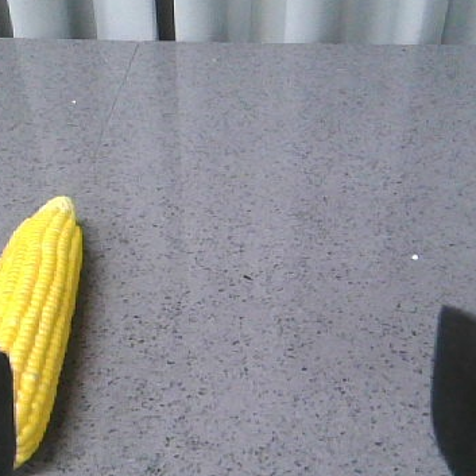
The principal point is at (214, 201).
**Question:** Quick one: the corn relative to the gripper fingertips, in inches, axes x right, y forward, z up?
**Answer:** (-3.7, 7.9, -0.8)

